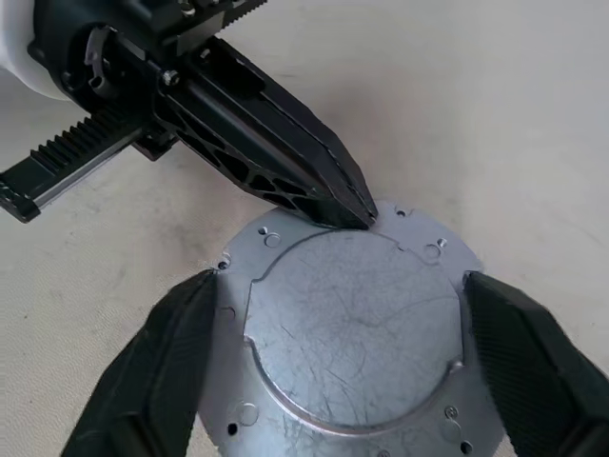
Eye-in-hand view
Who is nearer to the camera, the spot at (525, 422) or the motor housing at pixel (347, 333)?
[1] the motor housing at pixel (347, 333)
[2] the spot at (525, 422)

2

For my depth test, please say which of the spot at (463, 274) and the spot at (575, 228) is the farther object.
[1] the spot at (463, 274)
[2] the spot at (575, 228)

2

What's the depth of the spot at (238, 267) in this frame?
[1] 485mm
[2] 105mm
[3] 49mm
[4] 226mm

2

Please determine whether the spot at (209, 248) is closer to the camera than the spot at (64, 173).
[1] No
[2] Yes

1

